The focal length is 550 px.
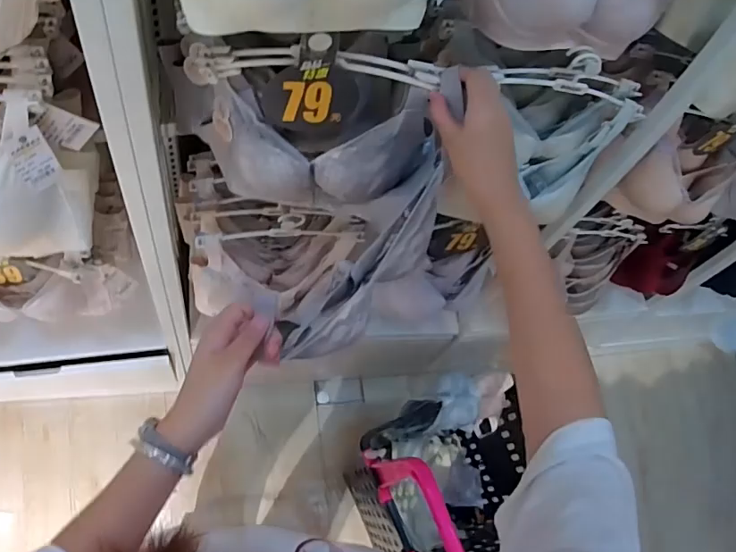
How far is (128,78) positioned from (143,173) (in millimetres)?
154

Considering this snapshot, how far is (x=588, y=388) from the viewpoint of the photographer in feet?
1.396

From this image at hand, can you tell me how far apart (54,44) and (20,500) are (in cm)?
125.3

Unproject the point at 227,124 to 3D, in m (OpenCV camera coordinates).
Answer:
(-0.156, -0.178, 0.610)

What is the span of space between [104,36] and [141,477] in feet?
1.243

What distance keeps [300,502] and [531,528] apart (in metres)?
1.209

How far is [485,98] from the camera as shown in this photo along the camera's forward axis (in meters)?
0.472

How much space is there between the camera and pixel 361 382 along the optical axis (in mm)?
1633

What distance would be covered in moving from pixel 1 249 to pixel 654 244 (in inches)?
47.10

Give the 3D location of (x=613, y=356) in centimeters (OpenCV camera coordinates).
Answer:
(84.0, 23.8, 171.5)

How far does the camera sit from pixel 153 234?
2.282ft

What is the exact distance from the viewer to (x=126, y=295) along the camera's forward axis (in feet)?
3.039

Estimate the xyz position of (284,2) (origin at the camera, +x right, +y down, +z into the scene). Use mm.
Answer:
(-51, -205, 372)

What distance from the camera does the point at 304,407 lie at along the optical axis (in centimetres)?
153.1

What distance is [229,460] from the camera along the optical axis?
142.1 centimetres

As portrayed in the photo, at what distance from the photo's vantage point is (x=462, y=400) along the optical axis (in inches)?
44.89

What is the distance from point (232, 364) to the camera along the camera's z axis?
0.446 metres
